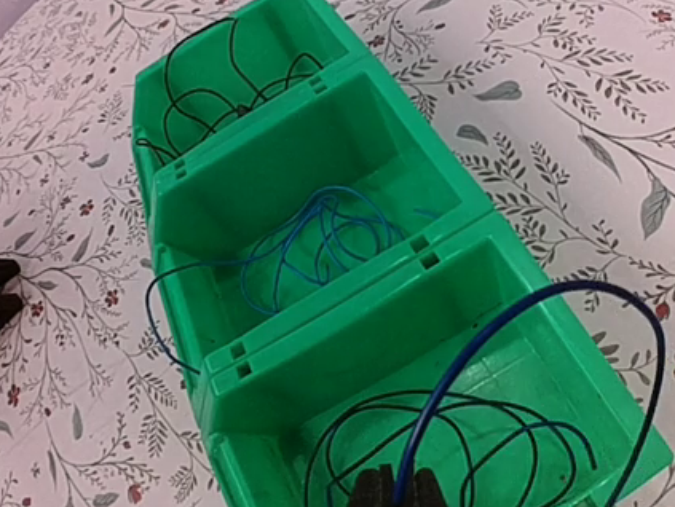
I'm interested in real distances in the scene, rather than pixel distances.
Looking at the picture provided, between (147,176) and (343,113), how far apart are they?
0.15 metres

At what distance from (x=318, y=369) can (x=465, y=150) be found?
17.2 cm

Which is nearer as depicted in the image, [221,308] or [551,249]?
[551,249]

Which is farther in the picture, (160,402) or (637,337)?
(160,402)

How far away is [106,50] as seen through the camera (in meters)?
0.56

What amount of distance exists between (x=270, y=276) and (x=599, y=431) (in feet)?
0.68

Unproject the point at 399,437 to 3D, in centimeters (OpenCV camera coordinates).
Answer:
(3.0, 9.3, 26.2)

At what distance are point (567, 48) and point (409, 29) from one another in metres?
0.12

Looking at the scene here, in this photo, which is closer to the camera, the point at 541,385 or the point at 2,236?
the point at 541,385

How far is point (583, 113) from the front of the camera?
12.14 inches

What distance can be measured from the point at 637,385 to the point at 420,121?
0.545 feet

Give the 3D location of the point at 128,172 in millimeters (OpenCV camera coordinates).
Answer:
(-178, -65, 435)

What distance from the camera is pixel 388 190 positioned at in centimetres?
32.9

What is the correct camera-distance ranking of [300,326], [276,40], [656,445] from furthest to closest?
[276,40]
[300,326]
[656,445]

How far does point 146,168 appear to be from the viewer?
36.5 centimetres

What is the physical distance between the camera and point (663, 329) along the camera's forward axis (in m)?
0.23

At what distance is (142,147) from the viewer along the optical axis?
37.4 centimetres

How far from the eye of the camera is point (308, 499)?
26.1 centimetres

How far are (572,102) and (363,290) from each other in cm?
20.2

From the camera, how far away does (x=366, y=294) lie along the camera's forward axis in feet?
0.71

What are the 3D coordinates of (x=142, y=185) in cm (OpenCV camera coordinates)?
(-13.9, -4.6, 36.9)

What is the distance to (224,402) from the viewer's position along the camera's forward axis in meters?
0.23

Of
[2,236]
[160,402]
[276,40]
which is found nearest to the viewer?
[160,402]
